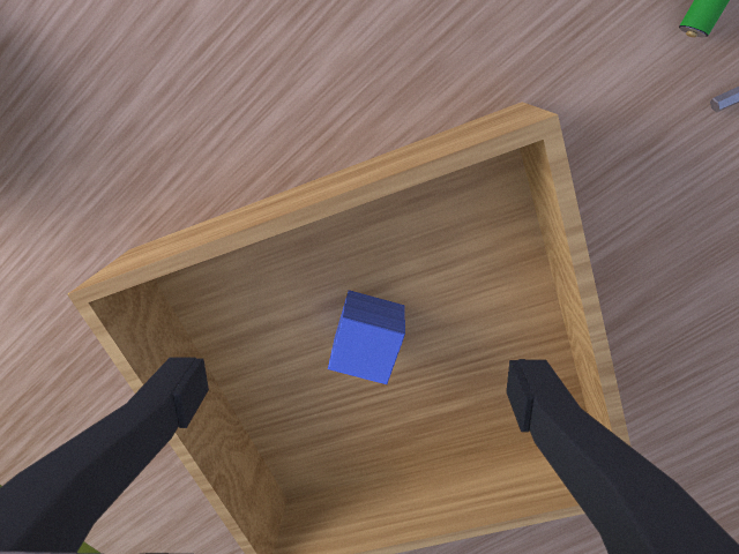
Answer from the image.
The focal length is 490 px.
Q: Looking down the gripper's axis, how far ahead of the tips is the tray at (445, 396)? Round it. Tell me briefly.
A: Close to 0.09 metres.
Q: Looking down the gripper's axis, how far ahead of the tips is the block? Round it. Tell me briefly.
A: Close to 0.06 metres.
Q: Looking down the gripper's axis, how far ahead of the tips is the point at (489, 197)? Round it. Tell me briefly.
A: Close to 0.09 metres.
